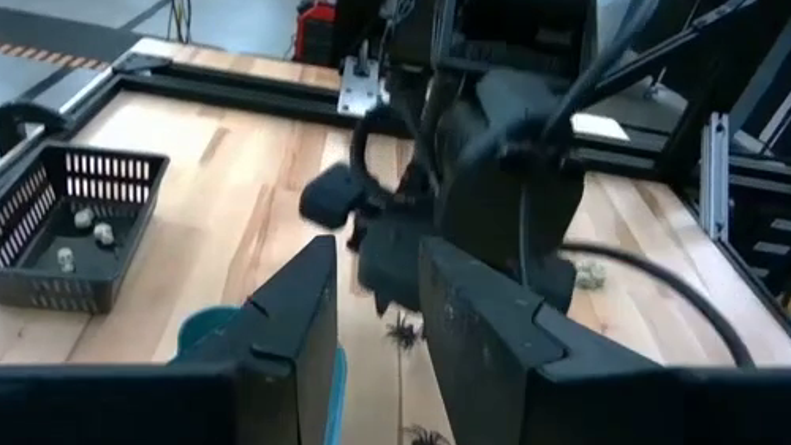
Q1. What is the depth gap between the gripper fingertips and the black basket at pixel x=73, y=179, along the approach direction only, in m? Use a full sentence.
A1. The approach-axis offset between the TCP and the black basket at pixel x=73, y=179 is 0.332 m.

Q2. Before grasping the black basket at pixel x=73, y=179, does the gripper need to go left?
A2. Yep.

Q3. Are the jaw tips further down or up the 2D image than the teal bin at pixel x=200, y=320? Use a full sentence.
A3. In the 2D image, the jaw tips appear further up.

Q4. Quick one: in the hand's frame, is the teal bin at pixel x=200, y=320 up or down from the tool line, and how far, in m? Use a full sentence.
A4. The up/down offset of the teal bin at pixel x=200, y=320 from the tool axis, in the gripper's frame, is 0.140 m down.

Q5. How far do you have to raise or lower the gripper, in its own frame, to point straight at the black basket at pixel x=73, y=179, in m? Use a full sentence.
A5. The TCP, moving up or down in the end effector's frame to center on the black basket at pixel x=73, y=179, needs to go 0.110 m down.

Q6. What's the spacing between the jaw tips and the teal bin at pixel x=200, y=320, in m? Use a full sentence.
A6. The distance from the fingertips to the teal bin at pixel x=200, y=320 is 0.238 m.

